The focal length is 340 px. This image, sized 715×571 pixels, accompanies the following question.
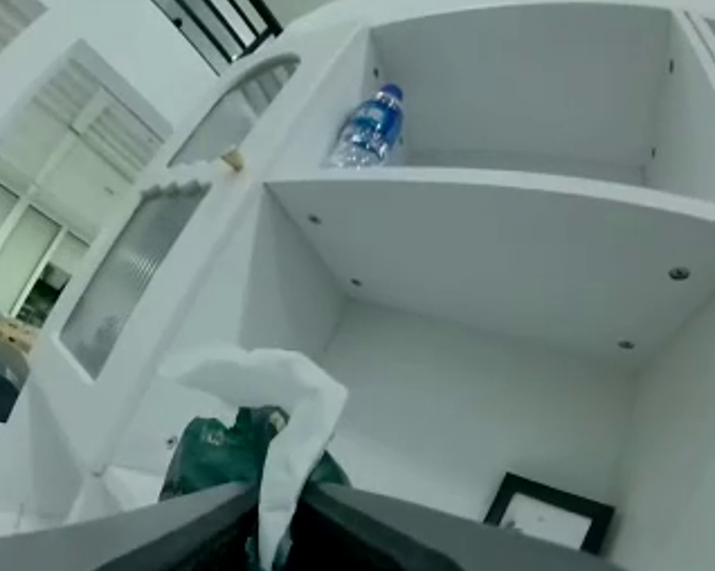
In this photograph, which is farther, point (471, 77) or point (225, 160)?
point (471, 77)

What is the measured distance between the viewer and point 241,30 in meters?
1.95

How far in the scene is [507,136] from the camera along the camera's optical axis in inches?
19.75

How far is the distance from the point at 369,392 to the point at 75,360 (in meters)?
0.36

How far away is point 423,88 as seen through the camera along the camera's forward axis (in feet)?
1.61

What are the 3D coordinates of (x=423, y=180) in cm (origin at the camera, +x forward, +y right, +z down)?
(25.0, 5.0, -7.6)

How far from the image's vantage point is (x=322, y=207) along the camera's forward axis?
33.0 cm

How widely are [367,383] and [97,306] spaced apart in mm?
357

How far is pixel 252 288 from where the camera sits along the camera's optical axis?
13.35 inches

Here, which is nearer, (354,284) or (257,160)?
(257,160)

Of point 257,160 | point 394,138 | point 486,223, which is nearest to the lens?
point 486,223

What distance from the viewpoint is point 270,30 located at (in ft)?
6.89

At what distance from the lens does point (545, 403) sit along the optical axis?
351mm

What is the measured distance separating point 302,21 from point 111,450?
8.277ft

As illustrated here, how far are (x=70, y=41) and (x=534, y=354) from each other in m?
1.97

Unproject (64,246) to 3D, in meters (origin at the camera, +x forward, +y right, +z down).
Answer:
(4.658, -5.146, -0.816)

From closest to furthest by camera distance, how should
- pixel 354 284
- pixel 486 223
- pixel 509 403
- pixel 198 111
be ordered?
pixel 486 223 → pixel 509 403 → pixel 354 284 → pixel 198 111

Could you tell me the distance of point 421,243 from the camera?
1.053ft

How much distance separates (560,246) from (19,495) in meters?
0.75

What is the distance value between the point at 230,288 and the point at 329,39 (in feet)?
1.27

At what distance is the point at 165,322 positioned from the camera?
0.843 feet

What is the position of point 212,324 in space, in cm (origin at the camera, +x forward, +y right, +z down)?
(29.9, -13.6, 3.7)

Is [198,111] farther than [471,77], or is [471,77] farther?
[198,111]
